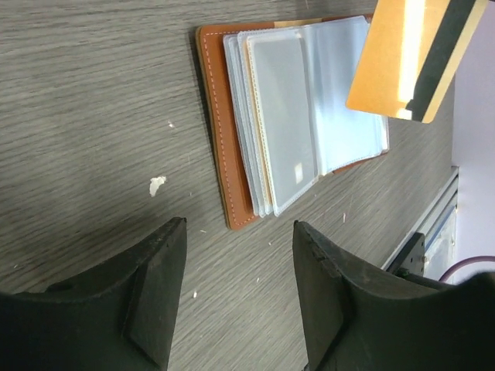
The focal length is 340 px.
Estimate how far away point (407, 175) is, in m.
0.390
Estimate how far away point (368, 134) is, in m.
0.243
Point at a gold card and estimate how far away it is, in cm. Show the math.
Position in the image: (421, 28)
Edge pixels: (367, 38), (457, 66)
Span in pixels = √((457 − 367)² + (66 − 38)²) = 94 px
Real span ≈ 5.2 cm
Depth = focal length × real span ÷ span in pixels = 340 × 5.2 ÷ 94 = 18.8 cm
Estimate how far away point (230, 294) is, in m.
0.192
